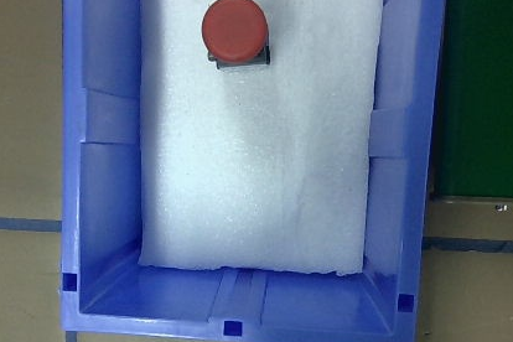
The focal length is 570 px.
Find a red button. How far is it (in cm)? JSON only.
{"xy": [236, 22], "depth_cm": 33.2}
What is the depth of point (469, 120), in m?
0.37
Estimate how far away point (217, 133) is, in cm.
41.7
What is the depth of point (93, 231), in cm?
34.7
